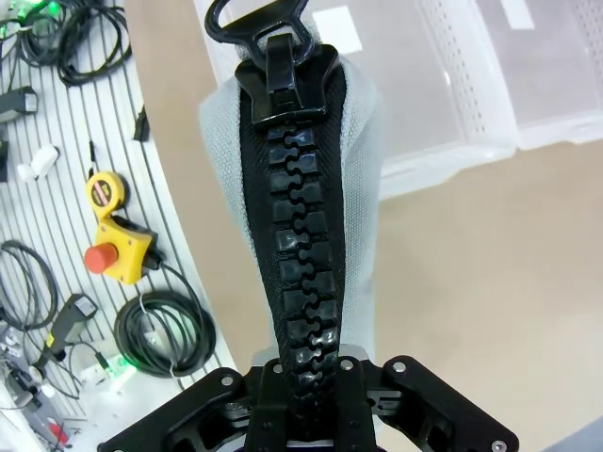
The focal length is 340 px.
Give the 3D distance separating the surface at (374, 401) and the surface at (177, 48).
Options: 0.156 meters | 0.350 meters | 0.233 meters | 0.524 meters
0.350 meters
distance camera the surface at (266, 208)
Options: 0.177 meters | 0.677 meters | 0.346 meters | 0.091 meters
0.091 meters
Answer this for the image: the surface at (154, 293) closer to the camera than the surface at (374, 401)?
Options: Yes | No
No
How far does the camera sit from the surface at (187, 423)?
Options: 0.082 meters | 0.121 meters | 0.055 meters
0.082 meters
